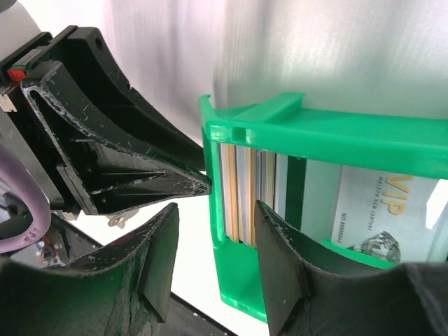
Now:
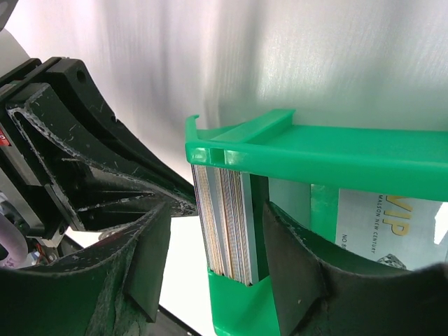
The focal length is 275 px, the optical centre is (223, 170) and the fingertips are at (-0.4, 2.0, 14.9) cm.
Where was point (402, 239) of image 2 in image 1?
[397, 217]
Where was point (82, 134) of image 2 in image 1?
[96, 114]
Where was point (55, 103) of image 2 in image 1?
[69, 82]
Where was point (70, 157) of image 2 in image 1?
[84, 138]
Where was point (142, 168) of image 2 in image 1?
[154, 148]
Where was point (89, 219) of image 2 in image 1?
[102, 202]
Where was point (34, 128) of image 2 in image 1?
[50, 107]
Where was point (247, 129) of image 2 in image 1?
[265, 109]
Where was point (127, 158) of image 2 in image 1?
[139, 138]
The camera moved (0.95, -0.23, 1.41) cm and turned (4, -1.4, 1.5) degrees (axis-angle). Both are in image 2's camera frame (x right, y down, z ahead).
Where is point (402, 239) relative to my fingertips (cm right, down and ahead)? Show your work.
In image 1: (397, 217)
Lens distortion: small
With the camera's turn undone = (397, 217) rotated by (-4, 1.4, -1.5) degrees = (411, 233)
Parallax in x = 411 − 402 = 9 px, too small to triangulate
Depth by eye ≈ 15.8 cm
Right of the camera = (x − centre x) × depth / focal length = (402 − 223) × 15.8 / 275 = 10.3 cm
Down from the camera = (y − centre y) × depth / focal length = (239 − 170) × 15.8 / 275 = 4.0 cm
From the fingertips = (right, down, depth) − fingertips = (10.3, 4.0, 15.8) − (-0.4, 2.0, 14.9) = (10.7, 2.0, 0.9) cm
If I closed now, would that point be between the fingertips? no
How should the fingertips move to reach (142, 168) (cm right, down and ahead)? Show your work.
In image 1: (154, 148)
Lens distortion: small
With the camera's turn undone = (154, 148) rotated by (-4, 1.4, -1.5) degrees = (161, 169)
Parallax in x = 161 − 142 = 19 px
Pixels from centre = 161 − 223 = -62 px
Depth = (focal length × move right − pixels from centre × move ahead) / parallax = (275 × 0.95 − (-62) × 1.41) / 19 = (261.25 − (-87.42)) / 19 = 348.67 / 19 = 18.4 cm
Right of the camera = (x − centre x) × depth / focal length = (142 − 223) × 18.4 / 275 = -5.4 cm
Down from the camera = (y − centre y) × depth / focal length = (168 − 170) × 18.4 / 275 = -0.1 cm
From the fingertips = (right, down, depth) − fingertips = (-5.4, -0.1, 18.4) − (-0.4, 2.0, 14.9) = (-5.0, -2.1, 3.5) cm
If I closed now, would that point be between the fingertips? no
